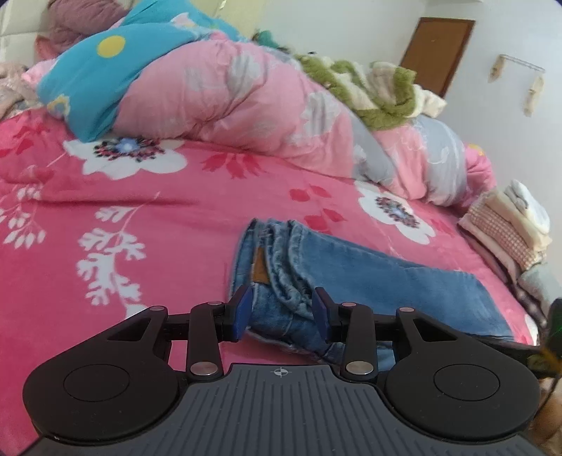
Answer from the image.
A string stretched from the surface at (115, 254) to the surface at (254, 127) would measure 14.5 in.
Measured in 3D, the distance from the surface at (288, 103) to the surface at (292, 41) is 87.0 in.
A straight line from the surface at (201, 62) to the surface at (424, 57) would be 105.1 in long.
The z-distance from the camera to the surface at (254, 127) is 19.3 in.
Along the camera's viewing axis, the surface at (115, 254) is 8.6 in out.
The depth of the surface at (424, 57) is 77.5 in.
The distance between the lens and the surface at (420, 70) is 79.8 in.
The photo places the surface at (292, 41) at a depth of 80.8 in.
